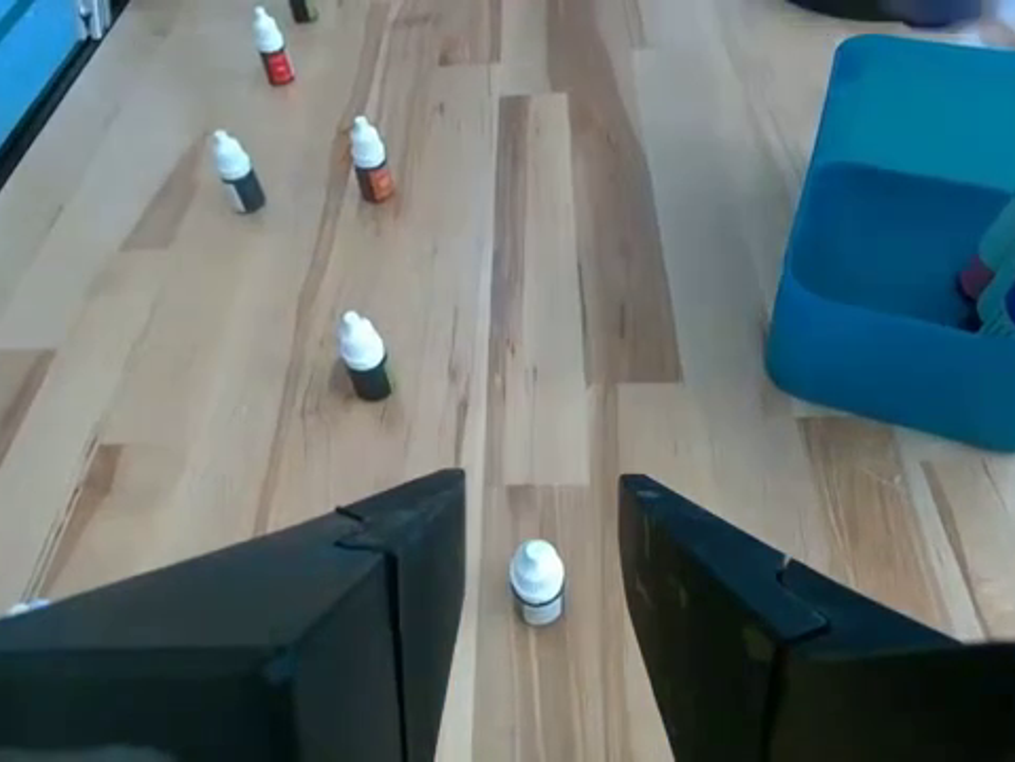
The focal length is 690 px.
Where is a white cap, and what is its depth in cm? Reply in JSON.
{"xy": [360, 341], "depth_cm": 28.5}
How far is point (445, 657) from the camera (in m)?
0.084
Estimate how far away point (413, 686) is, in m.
0.067
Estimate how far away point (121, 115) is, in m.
0.467
